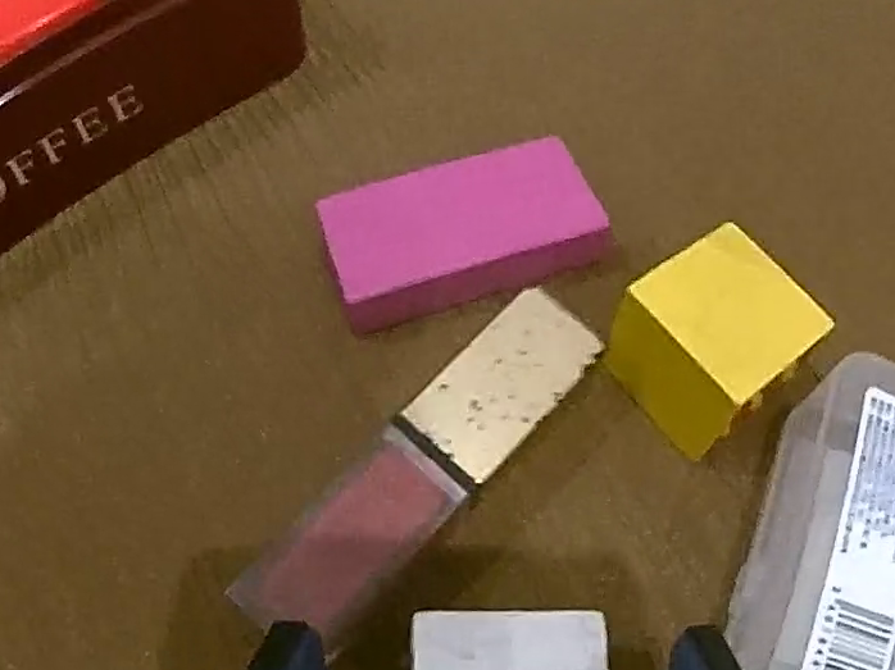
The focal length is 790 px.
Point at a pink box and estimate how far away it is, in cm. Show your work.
Position in the image: (476, 226)
Opposite edges: (333, 268), (593, 193)
Size in the image = sqrt((593 - 333)**2 + (268 - 193)**2) = 271 px
Physical size ~ 6.1 cm
Distance = focal length * physical size / size in the image = 790 * 6.1 / 271 = 17.8 cm
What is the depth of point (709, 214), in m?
0.18
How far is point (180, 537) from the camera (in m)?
0.15
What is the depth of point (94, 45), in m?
0.16
